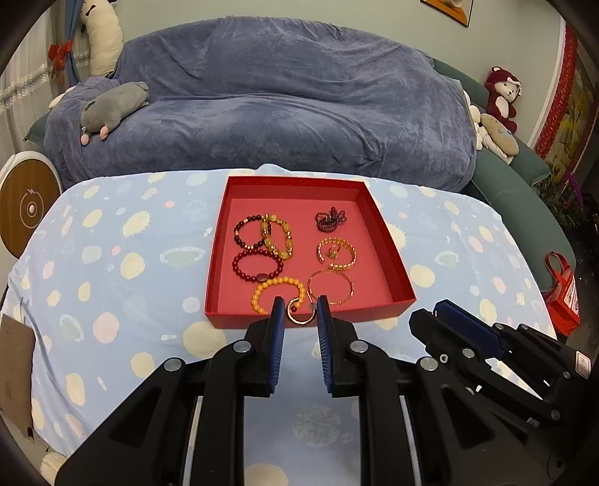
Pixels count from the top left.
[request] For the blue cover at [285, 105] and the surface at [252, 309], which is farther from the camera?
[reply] the blue cover at [285, 105]
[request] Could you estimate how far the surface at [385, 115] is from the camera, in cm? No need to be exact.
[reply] 97 centimeters
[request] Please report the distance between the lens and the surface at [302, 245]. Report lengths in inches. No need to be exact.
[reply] 14 inches
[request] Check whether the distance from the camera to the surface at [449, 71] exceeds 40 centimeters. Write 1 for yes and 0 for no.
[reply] 1
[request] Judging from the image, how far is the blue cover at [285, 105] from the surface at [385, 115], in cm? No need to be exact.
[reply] 51 centimeters
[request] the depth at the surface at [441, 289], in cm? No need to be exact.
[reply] 32 centimeters
